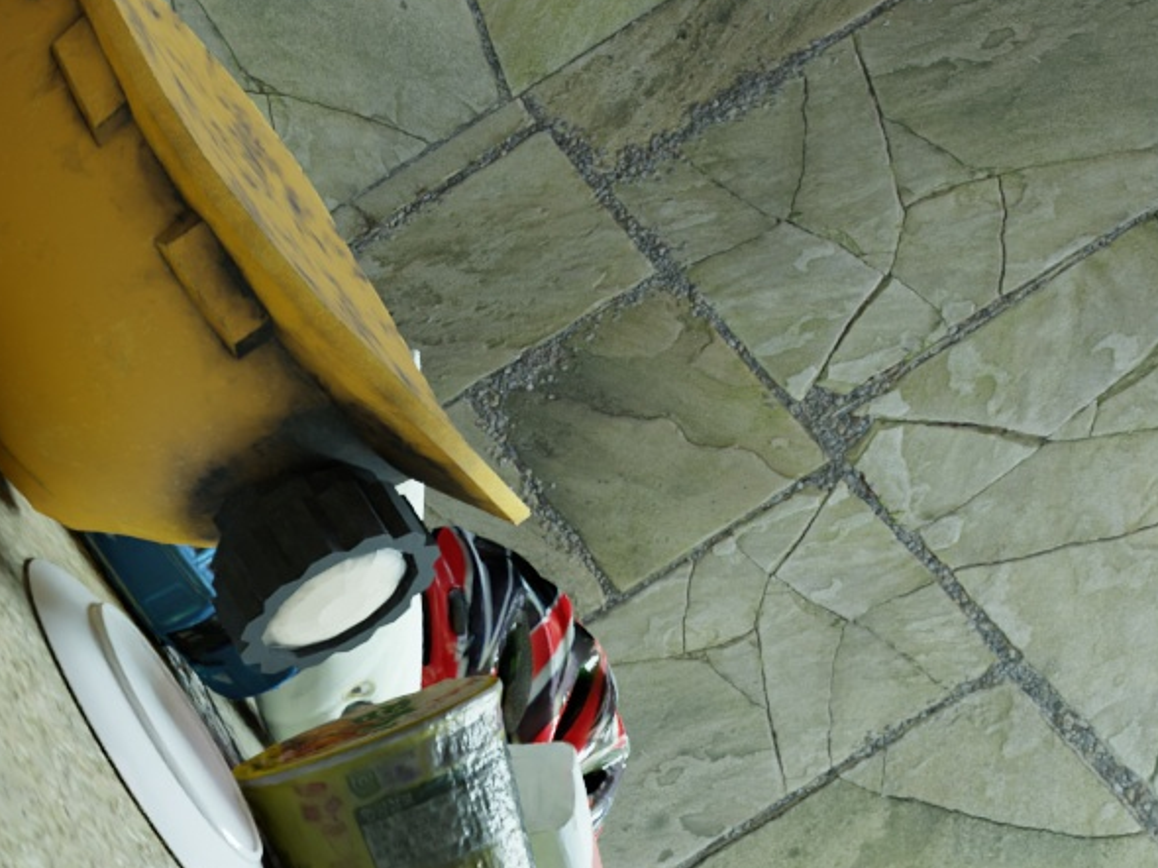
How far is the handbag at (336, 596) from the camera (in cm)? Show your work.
Endpoints: (418, 482), (271, 740)
Actual size ~ 13.0 cm
Apparent size = sqrt((418 - 271)**2 + (740 - 482)**2) = 297 px
Focal length ~ 1800 px
Depth = focal length * actual size / apparent size = 1800 * 13.0 / 297 = 78.8 cm
